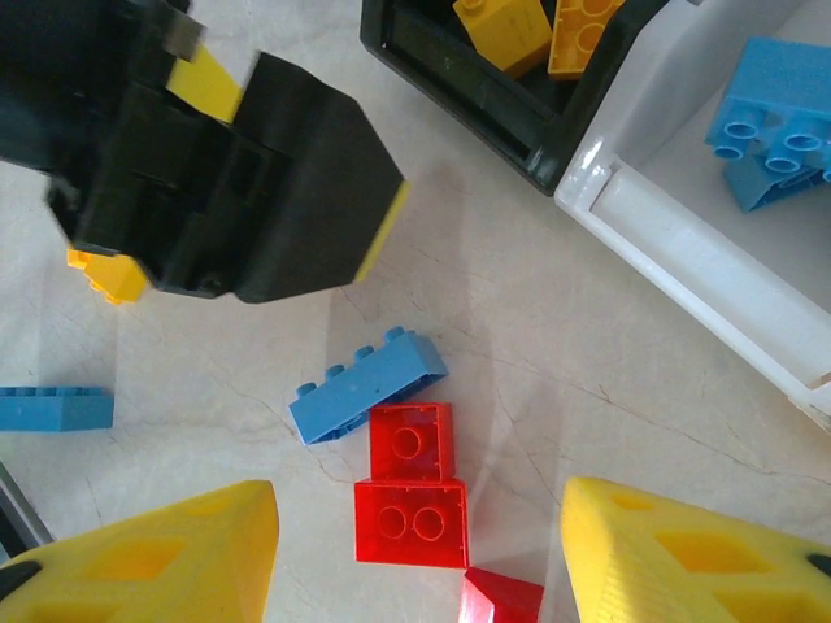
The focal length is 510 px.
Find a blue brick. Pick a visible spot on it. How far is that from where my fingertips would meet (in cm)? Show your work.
Where the fingertips would meet: at (417, 505), depth ≈ 9.3 cm
Blue brick: at (369, 384), depth ≈ 20.9 cm
Ahead = object depth - fingertip depth = 20.9 - 9.3 = 11.6 cm
Right of the fingertips ≈ -1.8 cm
Down from the fingertips ≈ -0.6 cm
Total distance = √(ahead² + right² + down²) = √(11.6² + (-1.8)² + (-0.6)²) = 11.8 cm
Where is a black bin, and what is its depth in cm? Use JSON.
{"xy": [520, 123], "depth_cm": 19.7}
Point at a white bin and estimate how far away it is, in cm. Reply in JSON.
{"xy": [701, 260], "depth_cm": 16.7}
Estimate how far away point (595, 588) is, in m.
0.078
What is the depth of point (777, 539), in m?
0.066
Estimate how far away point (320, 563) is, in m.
0.239
